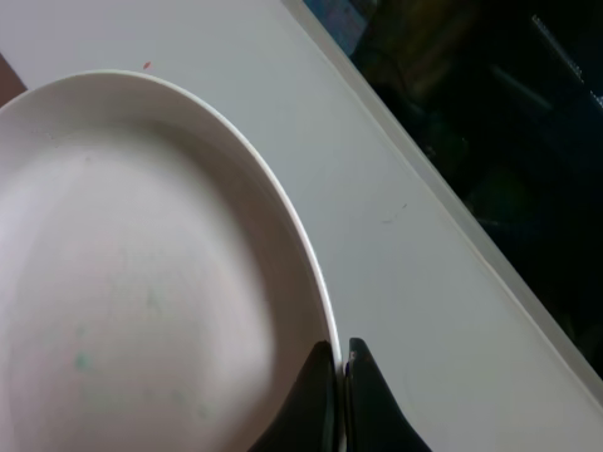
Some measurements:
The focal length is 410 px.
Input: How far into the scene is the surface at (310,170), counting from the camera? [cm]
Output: around 52.5 centimeters
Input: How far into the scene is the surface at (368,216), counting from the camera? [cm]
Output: around 50.7 centimeters
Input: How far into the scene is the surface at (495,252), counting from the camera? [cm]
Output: around 47.6 centimeters
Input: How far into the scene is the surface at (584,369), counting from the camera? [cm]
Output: around 45.7 centimeters
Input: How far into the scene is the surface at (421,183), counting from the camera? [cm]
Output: around 49.1 centimeters
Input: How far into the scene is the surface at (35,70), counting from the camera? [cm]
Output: around 62.9 centimeters
